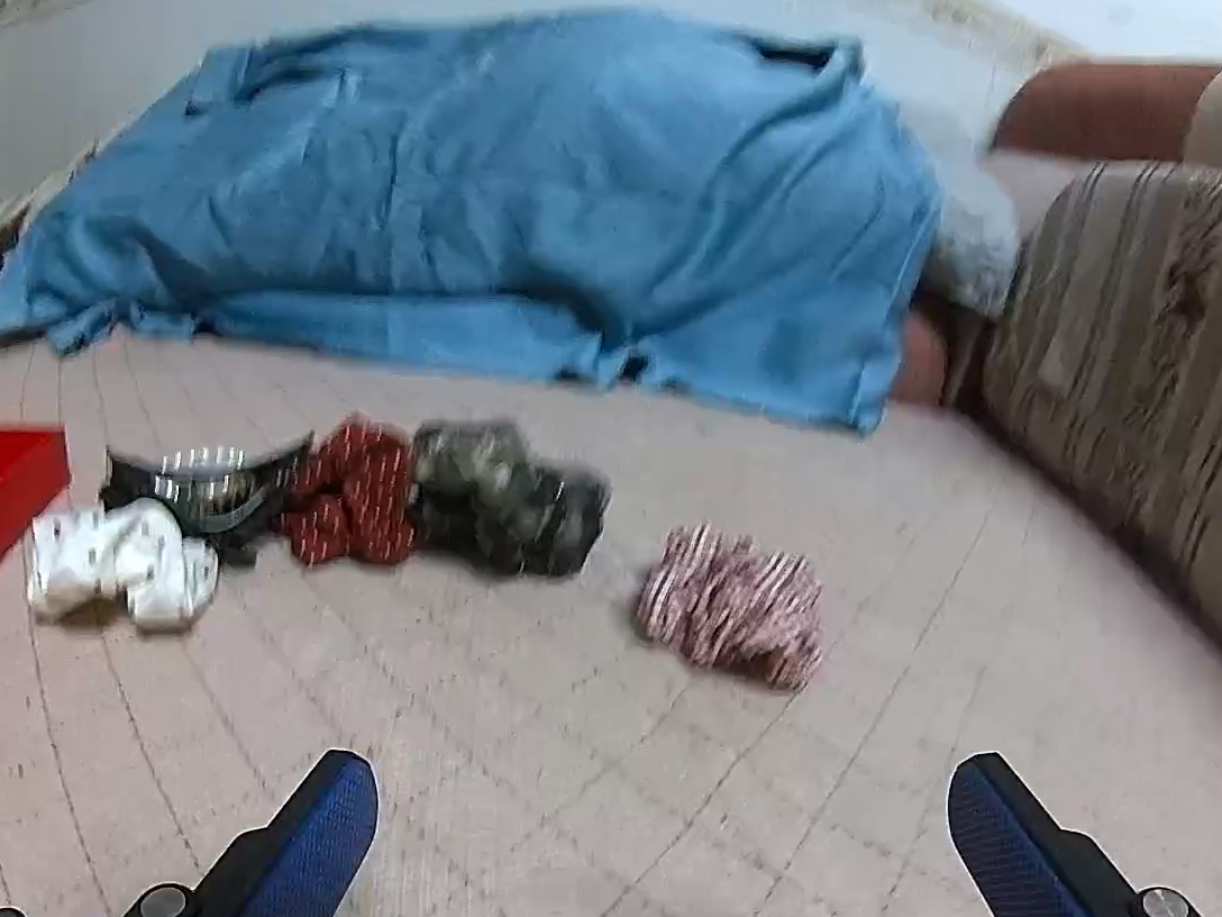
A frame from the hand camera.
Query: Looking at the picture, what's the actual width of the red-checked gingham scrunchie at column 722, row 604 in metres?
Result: 0.077
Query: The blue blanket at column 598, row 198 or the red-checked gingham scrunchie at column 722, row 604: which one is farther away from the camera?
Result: blue blanket
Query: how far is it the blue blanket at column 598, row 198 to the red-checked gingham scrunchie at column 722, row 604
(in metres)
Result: 0.422
